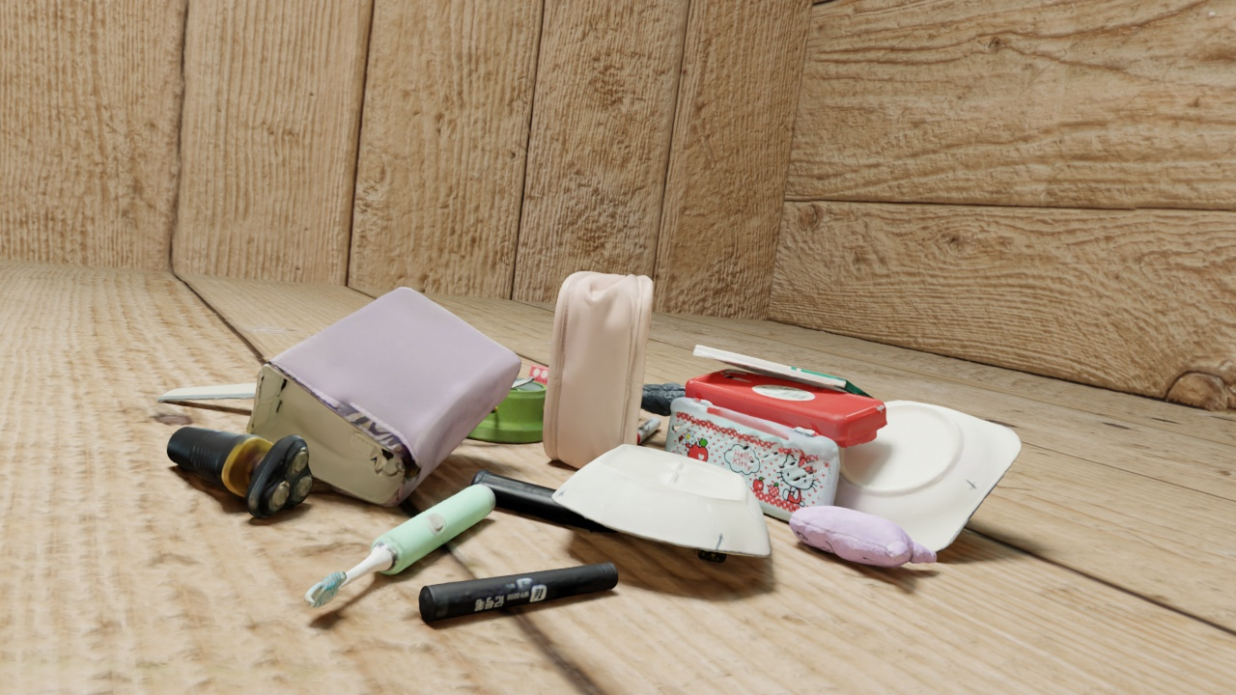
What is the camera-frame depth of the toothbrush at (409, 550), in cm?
57.5
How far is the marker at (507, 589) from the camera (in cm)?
53.1
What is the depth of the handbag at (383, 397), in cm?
75.3
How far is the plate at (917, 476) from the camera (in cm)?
78.7
